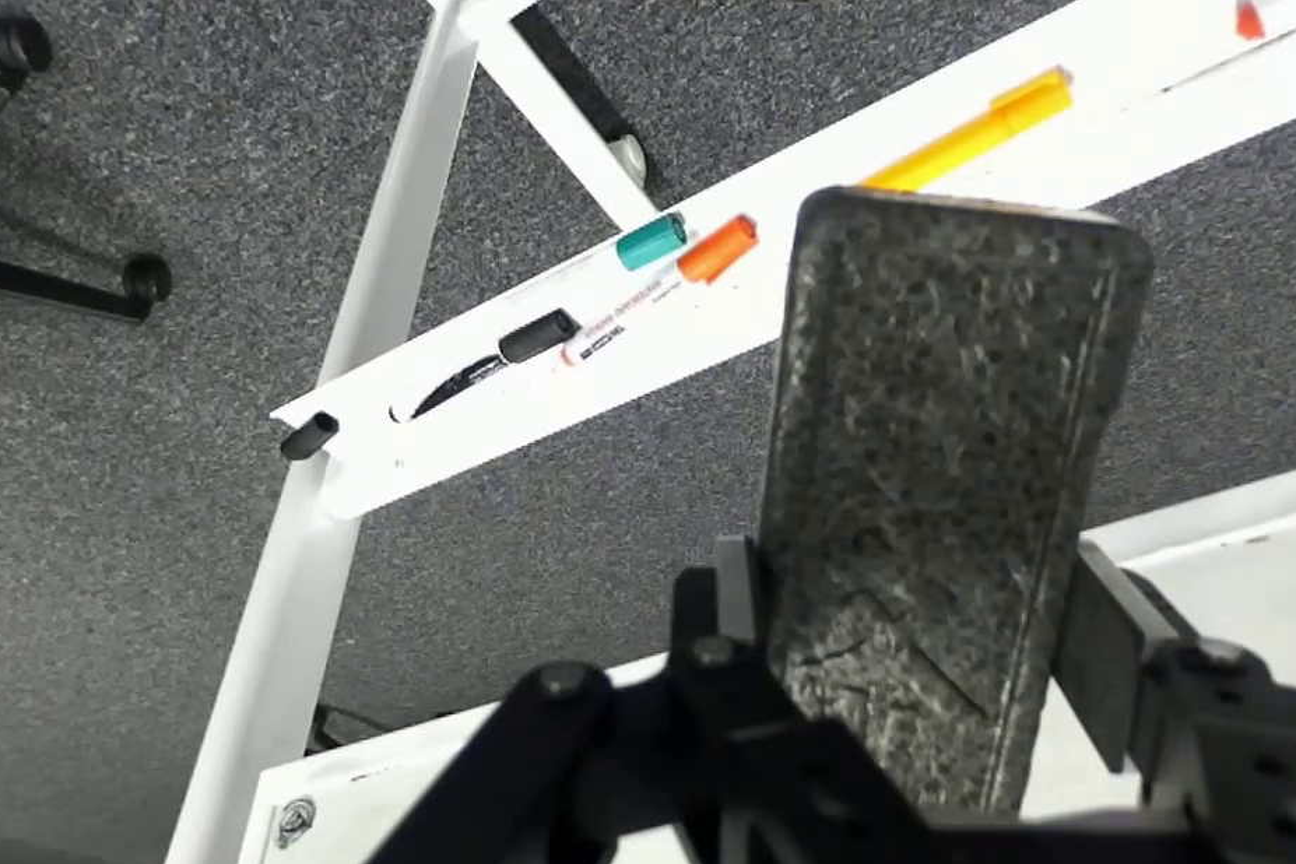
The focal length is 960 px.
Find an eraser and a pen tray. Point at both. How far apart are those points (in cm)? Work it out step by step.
Eraser: at (937, 436), depth ≈ 15.2 cm
Pen tray: at (464, 432), depth ≈ 59.9 cm
Difference across the image ≈ 19.3 cm
Depth difference = 59.9 − 15.2 = 44.7 cm
Straight-line distance = √(difference across the image² + depth difference²) = √(19.3² + 44.7²) = 48.7 cm
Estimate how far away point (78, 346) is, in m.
1.64
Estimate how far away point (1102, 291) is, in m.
0.14
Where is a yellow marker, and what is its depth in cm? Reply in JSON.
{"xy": [975, 132], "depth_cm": 44.8}
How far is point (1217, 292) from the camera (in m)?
1.59
